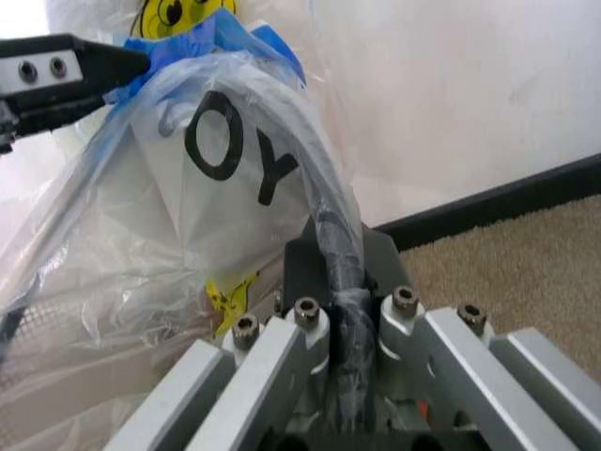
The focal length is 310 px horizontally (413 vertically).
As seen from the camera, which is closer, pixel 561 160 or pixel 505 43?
pixel 505 43

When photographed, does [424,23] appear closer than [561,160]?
Yes

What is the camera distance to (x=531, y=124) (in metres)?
0.383

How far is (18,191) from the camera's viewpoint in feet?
1.583

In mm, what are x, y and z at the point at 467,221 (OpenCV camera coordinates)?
(257, -9, 461)

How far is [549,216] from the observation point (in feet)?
1.419

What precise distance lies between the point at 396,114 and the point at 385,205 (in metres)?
0.111

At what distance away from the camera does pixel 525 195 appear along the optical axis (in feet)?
1.418

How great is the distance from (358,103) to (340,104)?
0.073 feet

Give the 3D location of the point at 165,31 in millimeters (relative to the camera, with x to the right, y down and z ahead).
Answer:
(-131, -147, 302)

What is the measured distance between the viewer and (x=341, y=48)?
13.65 inches

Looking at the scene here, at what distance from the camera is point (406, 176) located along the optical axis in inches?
16.99

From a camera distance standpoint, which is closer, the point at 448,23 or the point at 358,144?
the point at 448,23

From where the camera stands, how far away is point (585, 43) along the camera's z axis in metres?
0.332

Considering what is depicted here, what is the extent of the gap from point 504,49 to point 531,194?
0.177 meters

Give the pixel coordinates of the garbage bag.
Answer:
[225, 151]

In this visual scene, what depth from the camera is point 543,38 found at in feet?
1.086

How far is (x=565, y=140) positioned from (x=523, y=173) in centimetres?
5.3
